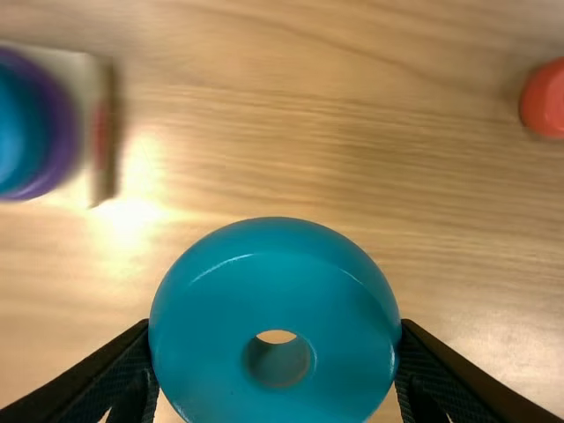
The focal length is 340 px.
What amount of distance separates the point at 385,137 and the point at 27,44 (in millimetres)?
213

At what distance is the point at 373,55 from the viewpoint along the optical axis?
0.194 m

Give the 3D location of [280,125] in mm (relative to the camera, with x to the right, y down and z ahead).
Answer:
(3, -52, 204)

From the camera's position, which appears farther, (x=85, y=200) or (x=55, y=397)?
(x=85, y=200)

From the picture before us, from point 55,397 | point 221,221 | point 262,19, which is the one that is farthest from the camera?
point 221,221

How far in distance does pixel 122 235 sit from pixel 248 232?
0.557 feet

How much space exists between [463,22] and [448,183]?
0.092 m

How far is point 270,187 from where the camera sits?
0.214 m

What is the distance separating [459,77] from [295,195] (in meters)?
0.118

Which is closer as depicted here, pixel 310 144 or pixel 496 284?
pixel 310 144

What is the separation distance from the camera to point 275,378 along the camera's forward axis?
0.276ft

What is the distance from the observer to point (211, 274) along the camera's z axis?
0.074 meters

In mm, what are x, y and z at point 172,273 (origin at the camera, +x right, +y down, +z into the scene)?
(-25, 15, 82)

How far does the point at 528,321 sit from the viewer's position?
0.794 feet

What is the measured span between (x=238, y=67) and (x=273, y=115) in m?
0.034

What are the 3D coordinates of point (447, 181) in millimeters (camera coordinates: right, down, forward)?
(108, -20, 214)

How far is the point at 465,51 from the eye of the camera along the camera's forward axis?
194 millimetres

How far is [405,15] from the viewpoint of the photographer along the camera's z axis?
0.189 meters

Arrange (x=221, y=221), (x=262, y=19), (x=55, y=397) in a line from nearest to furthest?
(x=55, y=397), (x=262, y=19), (x=221, y=221)

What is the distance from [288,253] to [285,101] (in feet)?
0.482

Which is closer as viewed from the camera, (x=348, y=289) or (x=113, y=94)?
(x=348, y=289)

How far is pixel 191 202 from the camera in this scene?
21.6cm

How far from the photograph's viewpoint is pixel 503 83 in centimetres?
19.9
